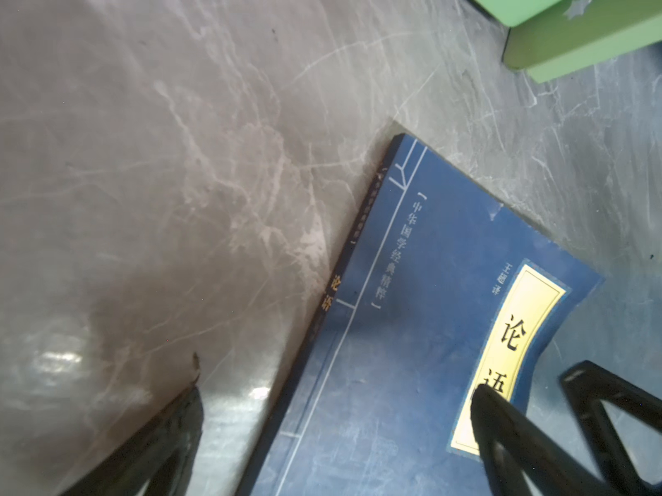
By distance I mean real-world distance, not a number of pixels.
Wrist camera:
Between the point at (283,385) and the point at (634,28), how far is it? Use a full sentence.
The actual distance between the point at (634,28) and the point at (283,385) is close to 0.182 meters.
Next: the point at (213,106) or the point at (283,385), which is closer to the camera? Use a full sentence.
Between the point at (213,106) and the point at (283,385), the one closer to the camera is the point at (213,106).
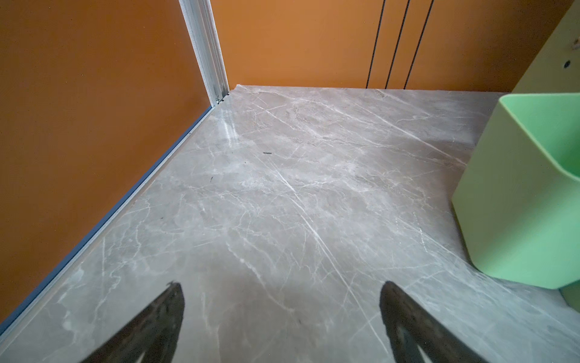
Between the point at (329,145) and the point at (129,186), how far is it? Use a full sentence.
The actual distance between the point at (129,186) and the point at (329,145) is close to 0.279 meters.
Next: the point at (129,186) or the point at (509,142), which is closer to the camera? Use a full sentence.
Between the point at (129,186) and the point at (509,142), the one closer to the camera is the point at (509,142).
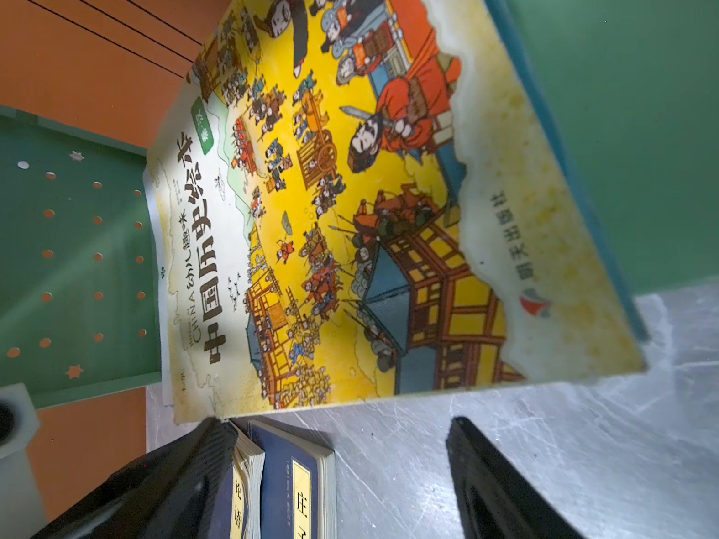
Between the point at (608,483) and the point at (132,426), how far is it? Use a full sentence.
The actual distance between the point at (132,426) and the point at (608,483) is close to 0.747 meters.
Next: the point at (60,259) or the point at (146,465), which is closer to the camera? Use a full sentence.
Between the point at (60,259) and the point at (146,465), the one closer to the camera is the point at (146,465).
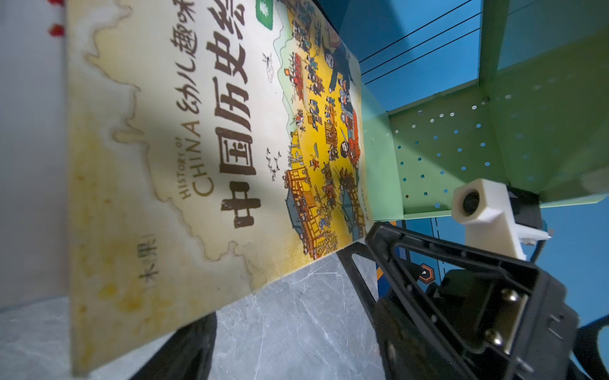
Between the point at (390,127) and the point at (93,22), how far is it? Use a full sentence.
The actual distance between the point at (93,22) and the point at (390,127) is close to 0.427 meters.
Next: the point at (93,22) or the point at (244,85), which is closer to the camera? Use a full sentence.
Between the point at (93,22) and the point at (244,85), the one closer to the camera is the point at (93,22).
